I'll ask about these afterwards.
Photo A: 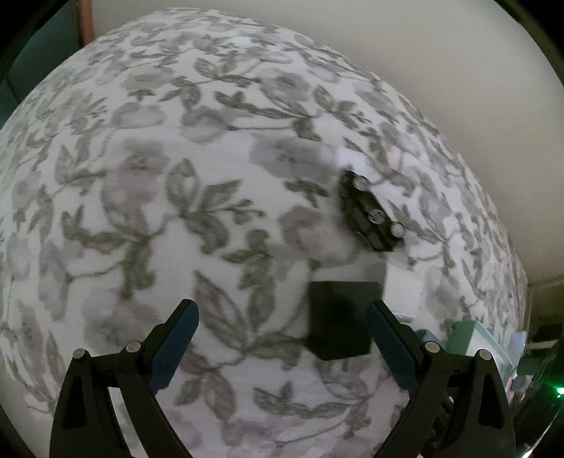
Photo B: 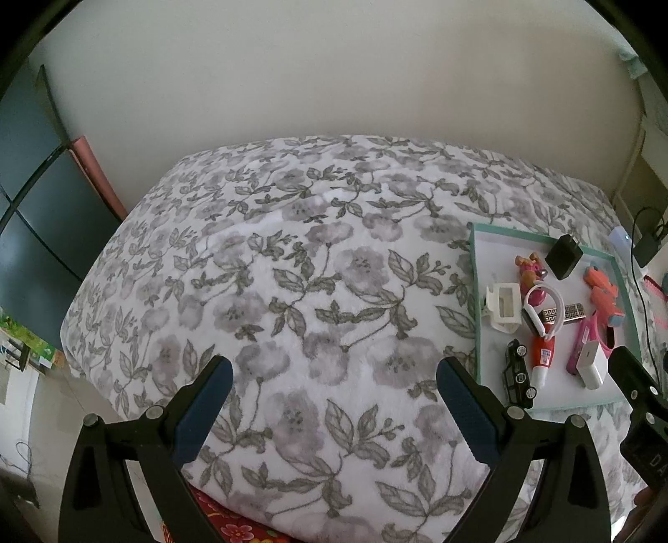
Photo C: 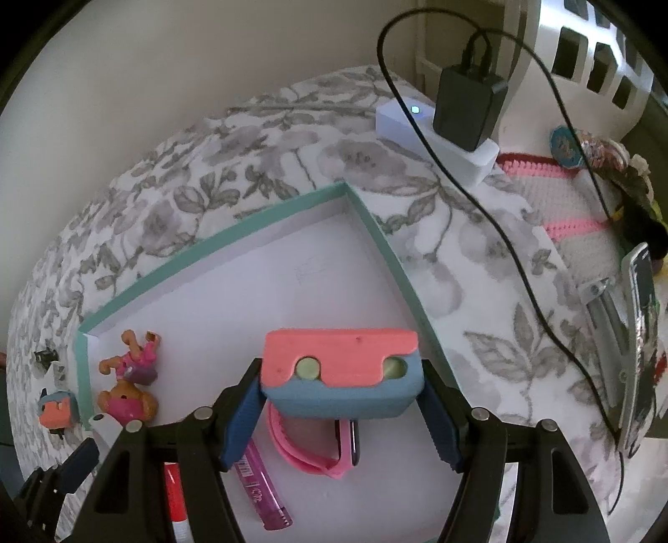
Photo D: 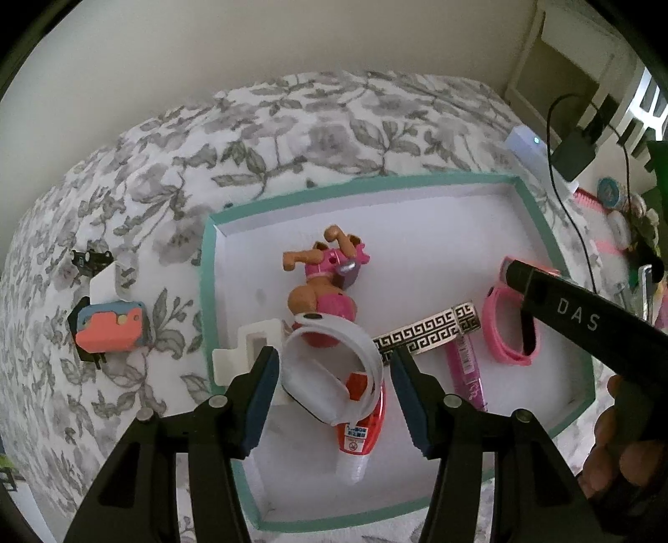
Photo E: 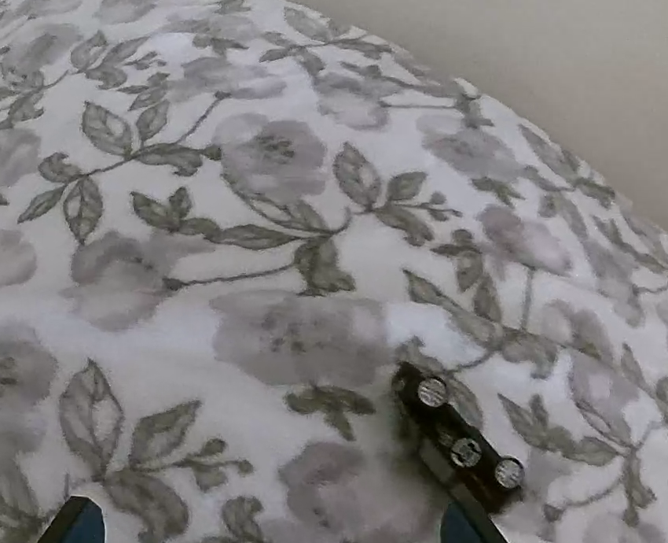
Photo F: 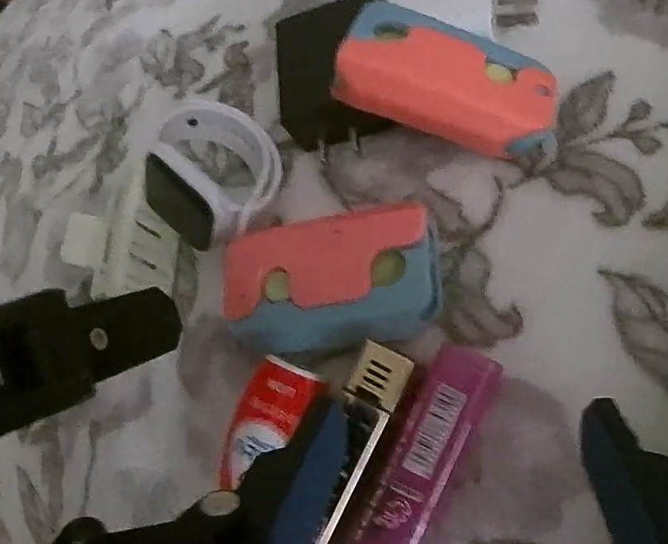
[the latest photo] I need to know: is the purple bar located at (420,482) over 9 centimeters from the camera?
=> Yes
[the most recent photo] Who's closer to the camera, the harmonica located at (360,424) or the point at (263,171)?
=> The harmonica located at (360,424)
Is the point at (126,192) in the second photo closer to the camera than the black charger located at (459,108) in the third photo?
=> No
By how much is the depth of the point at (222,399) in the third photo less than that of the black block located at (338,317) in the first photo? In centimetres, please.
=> 4.0 centimeters
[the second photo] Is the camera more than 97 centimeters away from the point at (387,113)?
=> No
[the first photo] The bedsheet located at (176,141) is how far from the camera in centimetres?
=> 14.8 centimeters
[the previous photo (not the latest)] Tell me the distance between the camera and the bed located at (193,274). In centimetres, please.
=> 21.0 centimeters
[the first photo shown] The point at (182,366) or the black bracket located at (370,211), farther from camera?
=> The black bracket located at (370,211)
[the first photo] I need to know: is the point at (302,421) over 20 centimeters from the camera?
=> No
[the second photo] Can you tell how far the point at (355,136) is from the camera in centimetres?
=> 51.7 centimeters
